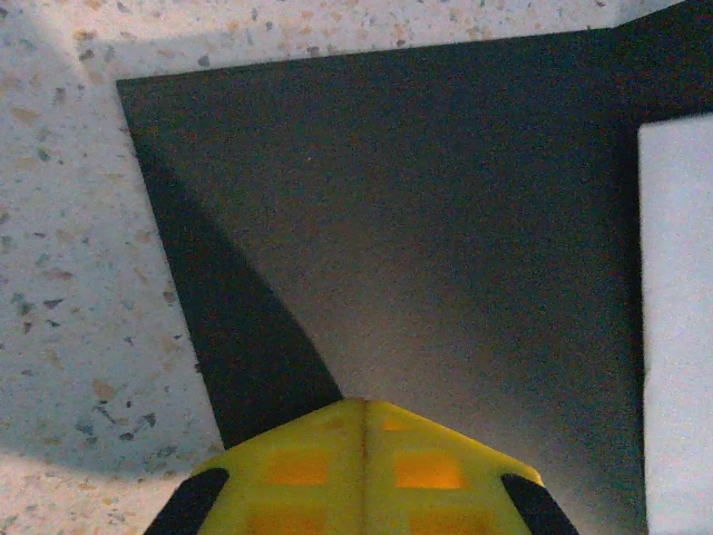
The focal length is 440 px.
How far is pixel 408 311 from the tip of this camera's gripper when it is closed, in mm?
27

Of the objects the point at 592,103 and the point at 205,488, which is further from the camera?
the point at 592,103

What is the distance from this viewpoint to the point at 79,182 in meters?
0.07

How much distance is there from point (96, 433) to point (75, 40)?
0.07 metres

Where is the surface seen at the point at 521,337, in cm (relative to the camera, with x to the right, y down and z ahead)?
(4.1, 1.7, 10.8)

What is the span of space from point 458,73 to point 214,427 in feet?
0.30

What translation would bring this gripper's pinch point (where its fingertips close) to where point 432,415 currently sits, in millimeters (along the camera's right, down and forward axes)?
(16, 0, 7)

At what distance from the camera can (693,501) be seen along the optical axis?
0.13 m

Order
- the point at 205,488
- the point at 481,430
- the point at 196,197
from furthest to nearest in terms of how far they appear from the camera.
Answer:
the point at 481,430 → the point at 196,197 → the point at 205,488

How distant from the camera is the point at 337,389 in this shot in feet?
0.30

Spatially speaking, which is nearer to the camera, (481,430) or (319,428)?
(319,428)

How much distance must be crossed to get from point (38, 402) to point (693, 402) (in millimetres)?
166

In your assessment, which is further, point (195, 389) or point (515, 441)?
point (515, 441)

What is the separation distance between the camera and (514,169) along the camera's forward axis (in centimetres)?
10.5

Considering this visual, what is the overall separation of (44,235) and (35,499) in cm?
4.5

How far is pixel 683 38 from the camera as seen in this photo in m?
0.11

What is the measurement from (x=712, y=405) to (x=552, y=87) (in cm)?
10.6

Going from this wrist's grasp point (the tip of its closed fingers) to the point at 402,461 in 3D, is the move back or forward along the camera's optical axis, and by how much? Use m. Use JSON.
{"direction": "back", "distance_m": 0.024}

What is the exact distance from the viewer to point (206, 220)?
0.08m

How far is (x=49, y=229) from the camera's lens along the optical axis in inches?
2.88

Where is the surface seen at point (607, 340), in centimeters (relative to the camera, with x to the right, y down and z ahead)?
(6.9, 2.0, 11.8)

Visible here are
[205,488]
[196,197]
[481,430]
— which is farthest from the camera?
[481,430]

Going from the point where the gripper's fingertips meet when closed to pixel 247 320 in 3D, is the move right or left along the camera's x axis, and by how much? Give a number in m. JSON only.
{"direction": "left", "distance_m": 0.022}

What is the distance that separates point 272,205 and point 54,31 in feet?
0.15

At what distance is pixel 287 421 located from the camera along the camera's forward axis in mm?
88

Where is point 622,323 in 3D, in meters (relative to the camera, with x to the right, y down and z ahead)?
(0.074, 0.016, 0.120)

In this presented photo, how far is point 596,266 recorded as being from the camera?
11.5 centimetres
